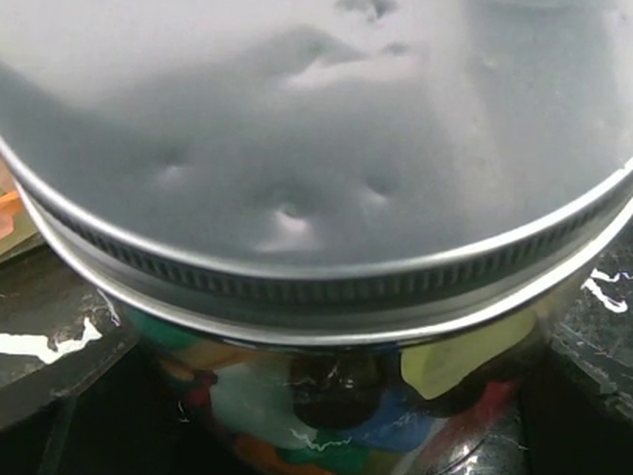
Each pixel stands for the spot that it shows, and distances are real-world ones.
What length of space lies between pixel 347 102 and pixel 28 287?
141 millimetres

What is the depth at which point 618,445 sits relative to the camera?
0.279ft

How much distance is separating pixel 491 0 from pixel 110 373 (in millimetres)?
78

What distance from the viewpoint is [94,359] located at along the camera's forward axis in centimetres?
10.7

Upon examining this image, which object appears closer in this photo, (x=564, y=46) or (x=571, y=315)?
(x=564, y=46)

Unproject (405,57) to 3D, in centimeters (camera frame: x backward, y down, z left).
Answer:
(-6.4, -1.9, -0.9)

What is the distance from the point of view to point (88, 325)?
165 mm

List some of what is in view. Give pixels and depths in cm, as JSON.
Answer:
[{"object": "candies", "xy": [332, 424], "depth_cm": 8.2}]

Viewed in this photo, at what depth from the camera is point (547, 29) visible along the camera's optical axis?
6.4cm

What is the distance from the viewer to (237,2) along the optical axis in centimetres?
7.0

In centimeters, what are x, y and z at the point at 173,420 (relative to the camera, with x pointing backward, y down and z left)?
(-13.1, 3.9, 3.0)

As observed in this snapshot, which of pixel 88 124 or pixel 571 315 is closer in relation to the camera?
pixel 88 124

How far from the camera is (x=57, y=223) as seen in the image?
0.199 feet

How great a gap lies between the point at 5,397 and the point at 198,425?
2.45 inches

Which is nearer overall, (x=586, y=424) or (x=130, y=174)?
(x=130, y=174)

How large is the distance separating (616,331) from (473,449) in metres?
0.050

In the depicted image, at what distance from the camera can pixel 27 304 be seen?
17.0 centimetres

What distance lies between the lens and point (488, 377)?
82 mm
